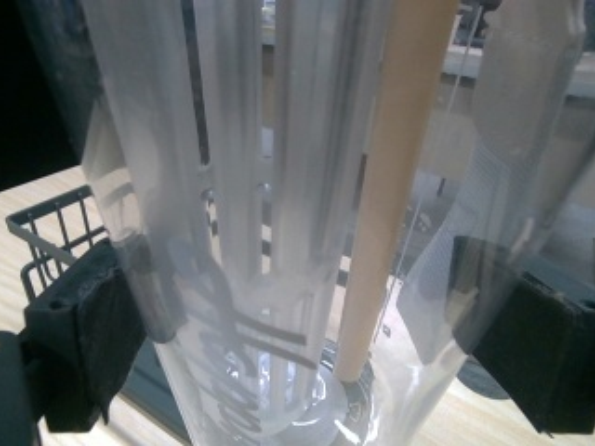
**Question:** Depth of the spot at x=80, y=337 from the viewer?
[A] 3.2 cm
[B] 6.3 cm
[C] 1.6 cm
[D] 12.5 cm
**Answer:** B

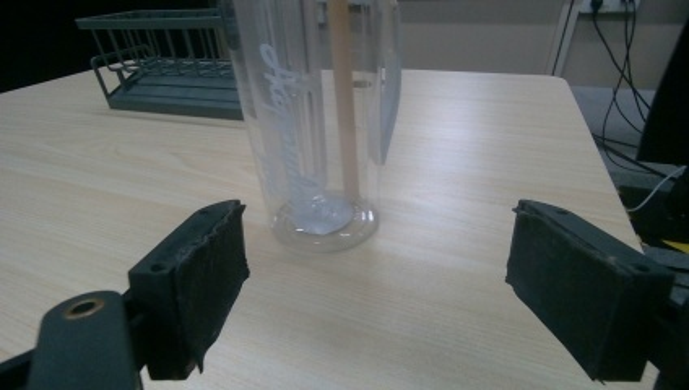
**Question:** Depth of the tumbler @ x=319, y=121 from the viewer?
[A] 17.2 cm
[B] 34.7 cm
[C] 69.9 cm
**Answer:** A

